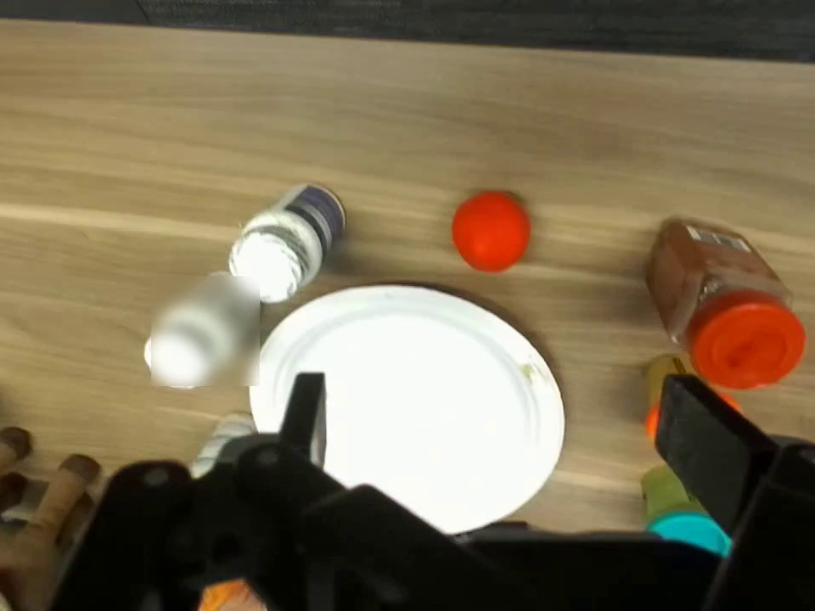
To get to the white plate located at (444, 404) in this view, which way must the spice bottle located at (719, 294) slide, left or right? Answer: Left
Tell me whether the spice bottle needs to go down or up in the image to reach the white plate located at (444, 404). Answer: Down
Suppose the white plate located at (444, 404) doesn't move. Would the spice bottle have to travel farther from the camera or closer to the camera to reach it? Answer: Farther
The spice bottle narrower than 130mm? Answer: Yes
